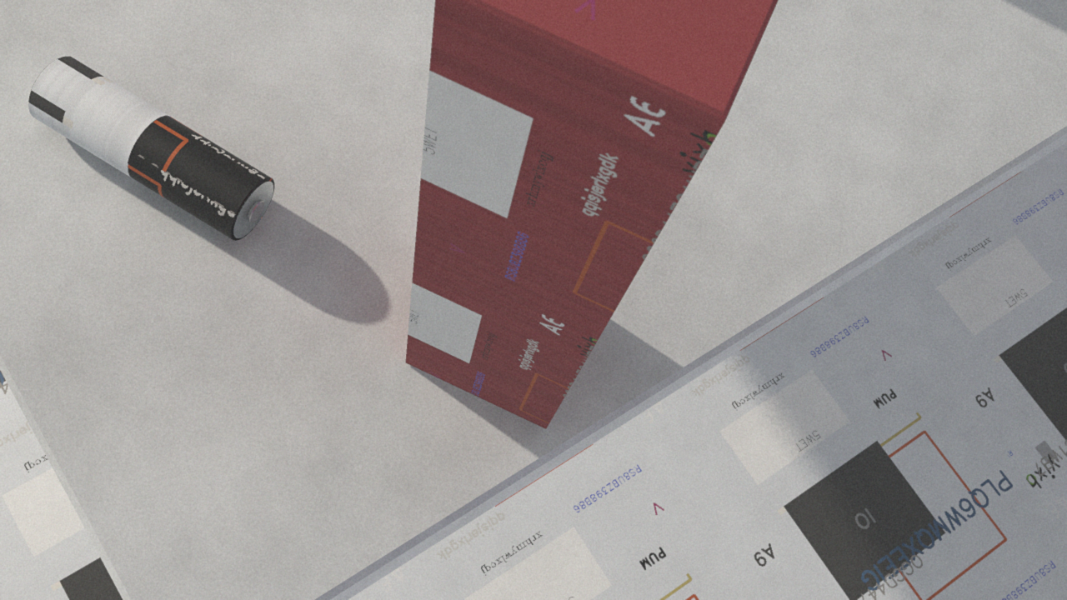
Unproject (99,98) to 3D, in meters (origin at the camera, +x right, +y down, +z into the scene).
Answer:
(-0.122, -0.057, 0.312)

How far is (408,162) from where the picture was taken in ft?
1.121

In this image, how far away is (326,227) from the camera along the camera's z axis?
330mm

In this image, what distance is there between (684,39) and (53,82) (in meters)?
0.222

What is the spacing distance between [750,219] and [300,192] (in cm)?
14.0

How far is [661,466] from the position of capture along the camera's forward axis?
1.048 meters

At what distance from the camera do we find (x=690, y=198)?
0.350m

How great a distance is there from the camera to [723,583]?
1016 millimetres

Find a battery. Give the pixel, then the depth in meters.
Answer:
(151, 147), 0.310 meters

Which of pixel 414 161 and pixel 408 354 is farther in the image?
pixel 414 161

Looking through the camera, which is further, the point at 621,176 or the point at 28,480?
the point at 28,480

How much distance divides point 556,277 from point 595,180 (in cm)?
4.3

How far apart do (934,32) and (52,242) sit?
0.971 feet

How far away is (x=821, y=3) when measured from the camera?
0.384 meters

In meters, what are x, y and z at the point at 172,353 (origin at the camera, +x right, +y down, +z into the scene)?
(-0.101, 0.015, 0.311)

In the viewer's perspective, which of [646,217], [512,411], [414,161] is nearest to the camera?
[646,217]

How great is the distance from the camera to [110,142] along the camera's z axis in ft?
1.022

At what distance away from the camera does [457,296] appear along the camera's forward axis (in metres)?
0.255
